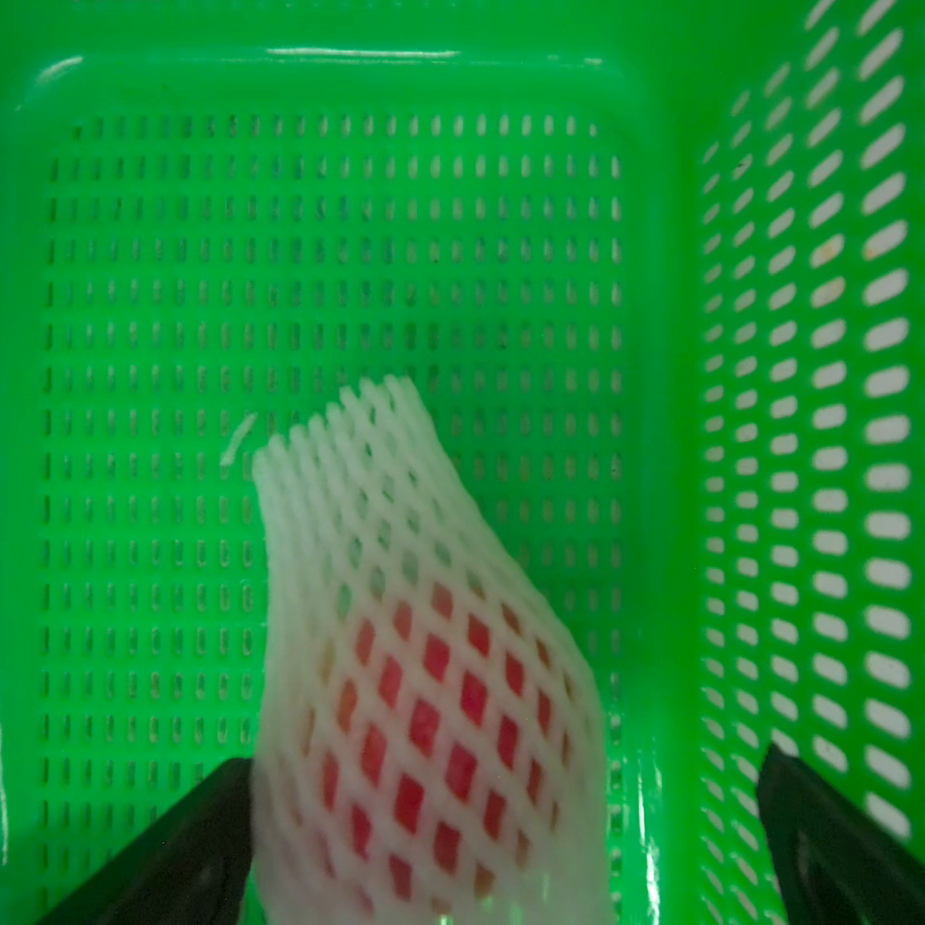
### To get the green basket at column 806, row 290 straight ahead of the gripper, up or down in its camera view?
up

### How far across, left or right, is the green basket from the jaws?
0.058 m right

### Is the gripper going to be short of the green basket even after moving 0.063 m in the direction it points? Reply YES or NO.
NO

